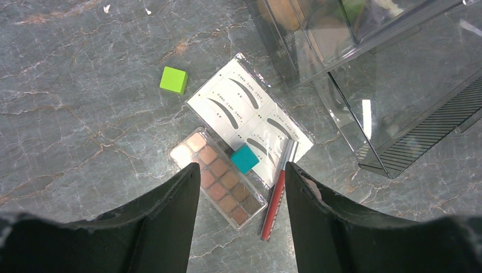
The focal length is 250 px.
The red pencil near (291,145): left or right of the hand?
Right.
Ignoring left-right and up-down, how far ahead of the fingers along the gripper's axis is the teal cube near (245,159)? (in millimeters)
~82 millimeters.
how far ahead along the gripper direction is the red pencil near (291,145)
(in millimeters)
~112 millimeters.
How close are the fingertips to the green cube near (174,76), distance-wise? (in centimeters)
~17.2 centimeters.
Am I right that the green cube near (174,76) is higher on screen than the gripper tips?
Yes.
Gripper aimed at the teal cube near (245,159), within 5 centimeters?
No.
